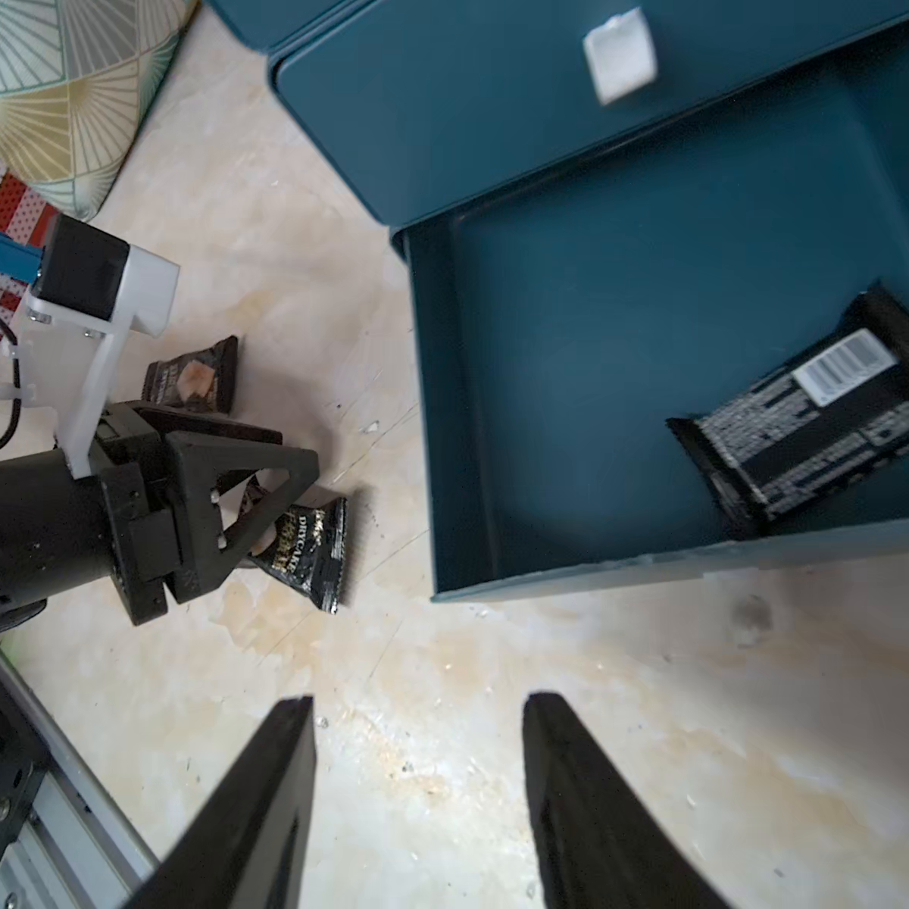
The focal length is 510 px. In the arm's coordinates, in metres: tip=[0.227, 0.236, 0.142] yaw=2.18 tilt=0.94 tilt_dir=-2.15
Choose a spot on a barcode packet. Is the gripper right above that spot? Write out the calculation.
Barcode packet: pixel (884, 389)
Where the gripper would land: (563, 701)
Gap right in the image: about 0.119 m
Gap up in the image: about 0.092 m
Image right, in the arm's axes = (cos(yaw), sin(yaw)) = (cos(2.18), sin(2.18)) = (-0.572, 0.820)
Image up, in the arm's axes = (-sin(yaw), cos(yaw)) = (-0.820, -0.572)
Move = gap right * image right + gap up * image up = 0.119 * (-0.572, 0.820) + 0.092 * (-0.820, -0.572) = (-0.144, 0.045) m
Target = tip + move = (0.227, 0.236) + (-0.144, 0.045) = (0.083, 0.281) m
Distance to move = sqrt((-0.144)^2 + 0.045^2) = 0.151 m
Lined up (within 0.02 m)? 0.151 >= 0.02, so no
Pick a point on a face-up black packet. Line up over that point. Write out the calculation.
Face-up black packet: pixel (298, 554)
Where the gripper would land: (563, 701)
Gap right in the image: about -0.127 m
Gap up in the image: about 0.062 m
Image right, in the arm's axes = (cos(yaw), sin(yaw)) = (cos(2.18), sin(2.18)) = (-0.572, 0.820)
Image up, in the arm's axes = (-sin(yaw), cos(yaw)) = (-0.820, -0.572)
Move = gap right * image right + gap up * image up = -0.127 * (-0.572, 0.820) + 0.062 * (-0.820, -0.572) = (0.022, -0.140) m
Target = tip + move = (0.227, 0.236) + (0.022, -0.140) = (0.249, 0.096) m
Distance to move = sqrt(0.022^2 + (-0.140)^2) = 0.142 m
Lined up before the move (within 0.02 m)? 0.142 >= 0.02, so no
